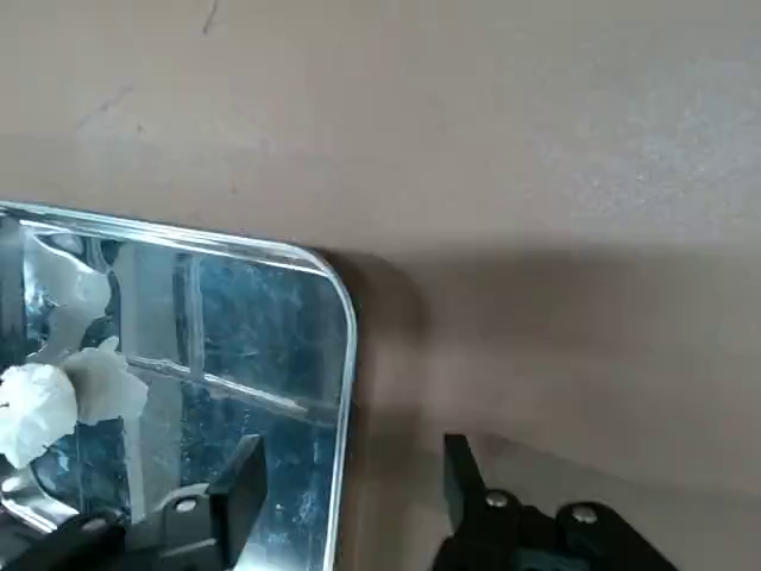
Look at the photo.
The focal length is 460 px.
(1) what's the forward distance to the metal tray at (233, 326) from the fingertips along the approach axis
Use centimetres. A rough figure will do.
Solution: about 4 centimetres
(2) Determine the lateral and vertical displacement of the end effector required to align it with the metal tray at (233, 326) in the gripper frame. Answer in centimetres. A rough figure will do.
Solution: left: 5 centimetres / up: 3 centimetres
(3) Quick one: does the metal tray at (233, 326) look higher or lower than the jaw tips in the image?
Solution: higher
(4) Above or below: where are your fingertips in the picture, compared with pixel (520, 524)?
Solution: above
